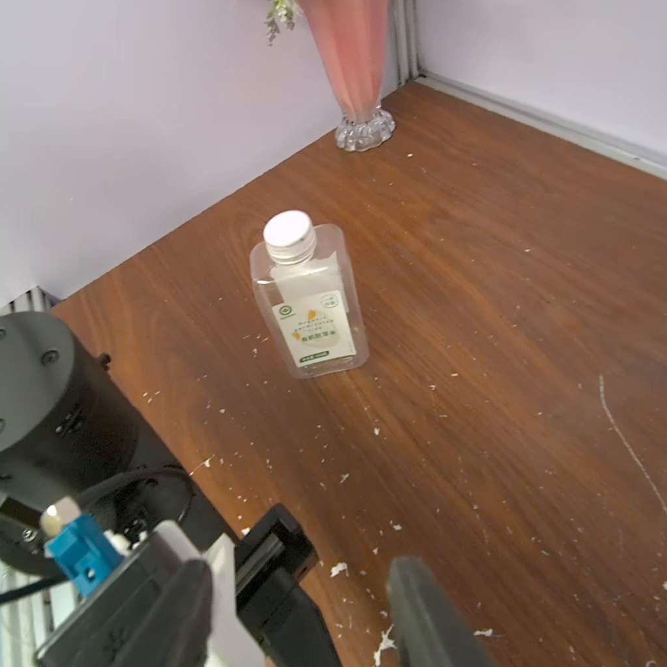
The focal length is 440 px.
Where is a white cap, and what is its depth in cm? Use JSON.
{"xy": [289, 232], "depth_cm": 34.3}
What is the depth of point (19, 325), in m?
0.198
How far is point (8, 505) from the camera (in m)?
0.196
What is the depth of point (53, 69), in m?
0.534
